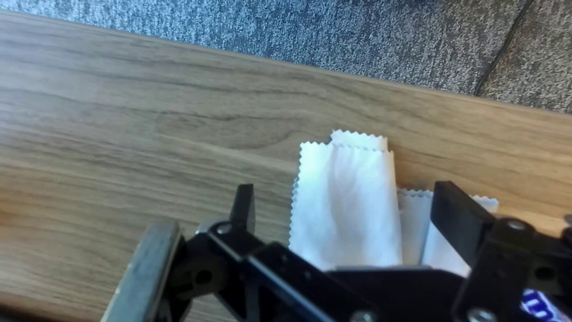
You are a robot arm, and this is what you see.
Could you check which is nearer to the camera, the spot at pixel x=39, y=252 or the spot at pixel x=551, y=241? Going with the spot at pixel x=551, y=241.
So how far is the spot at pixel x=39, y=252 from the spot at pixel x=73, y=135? About 8.6 centimetres apart.
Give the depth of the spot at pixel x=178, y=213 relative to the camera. Around 19.2 centimetres.
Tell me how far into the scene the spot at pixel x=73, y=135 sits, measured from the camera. Somewhere near 19.1 centimetres.
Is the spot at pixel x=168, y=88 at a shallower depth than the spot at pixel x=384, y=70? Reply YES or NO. YES
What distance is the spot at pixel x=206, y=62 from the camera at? 17.2 centimetres, roughly.
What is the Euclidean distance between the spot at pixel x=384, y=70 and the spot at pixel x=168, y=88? Estimated: 80.8 centimetres.
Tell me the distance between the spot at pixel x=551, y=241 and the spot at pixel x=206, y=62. Best guess: 16.6 centimetres.
